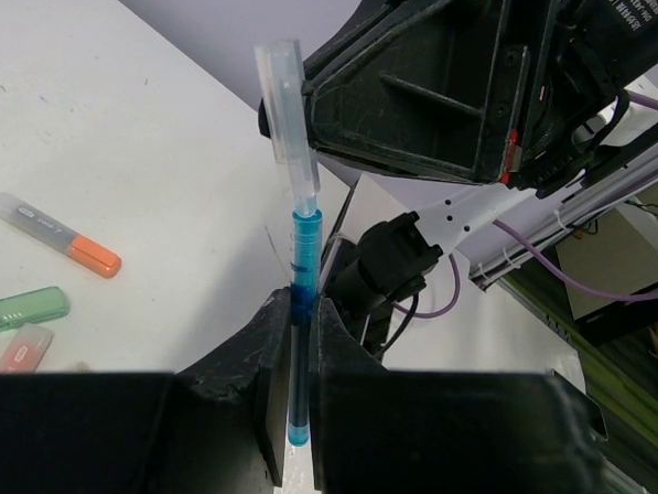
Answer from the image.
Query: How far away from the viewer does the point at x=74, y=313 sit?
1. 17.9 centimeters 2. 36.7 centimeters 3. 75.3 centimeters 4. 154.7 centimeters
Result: 2
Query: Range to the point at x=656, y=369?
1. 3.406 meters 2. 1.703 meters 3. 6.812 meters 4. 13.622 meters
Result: 1
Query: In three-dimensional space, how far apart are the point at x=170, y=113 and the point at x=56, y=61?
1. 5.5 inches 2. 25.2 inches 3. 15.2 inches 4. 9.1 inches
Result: 1
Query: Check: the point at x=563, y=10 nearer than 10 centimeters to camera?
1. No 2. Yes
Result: 1
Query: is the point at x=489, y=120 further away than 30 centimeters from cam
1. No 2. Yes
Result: 1
